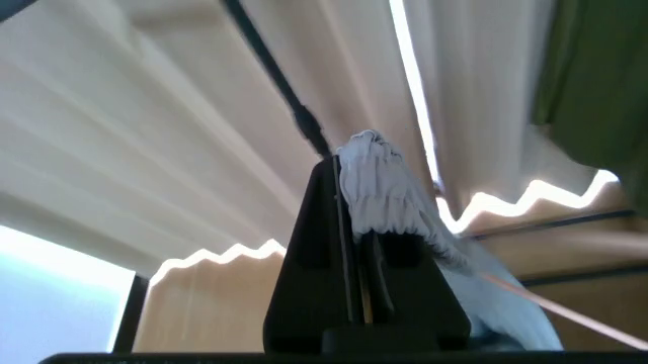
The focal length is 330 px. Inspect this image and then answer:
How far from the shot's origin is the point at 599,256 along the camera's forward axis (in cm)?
95.1

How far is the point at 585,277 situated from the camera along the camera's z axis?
0.942 m

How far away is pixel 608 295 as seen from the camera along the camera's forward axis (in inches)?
35.53

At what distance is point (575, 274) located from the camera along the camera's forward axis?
0.954 m

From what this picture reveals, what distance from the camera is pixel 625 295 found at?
0.888 m
